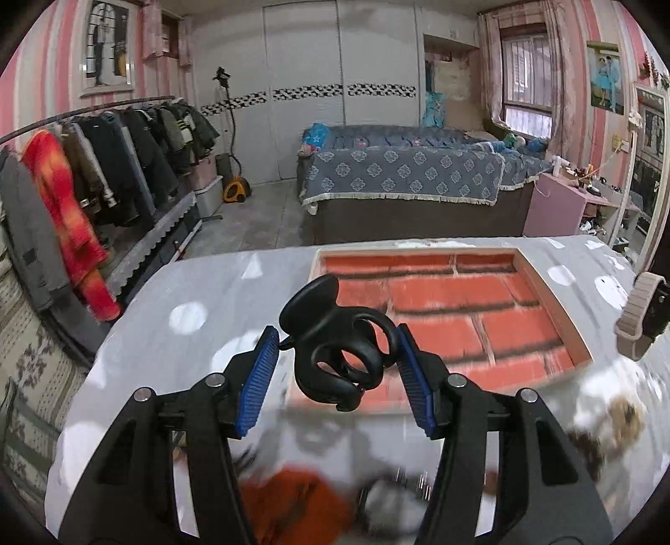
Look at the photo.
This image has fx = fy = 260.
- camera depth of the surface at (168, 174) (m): 1.34
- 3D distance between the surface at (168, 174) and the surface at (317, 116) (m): 2.20
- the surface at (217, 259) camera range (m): 0.43
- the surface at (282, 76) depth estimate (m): 2.52
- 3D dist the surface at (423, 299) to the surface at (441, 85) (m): 3.75
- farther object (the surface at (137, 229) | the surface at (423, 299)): surface at (137, 229)
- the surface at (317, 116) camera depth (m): 2.89
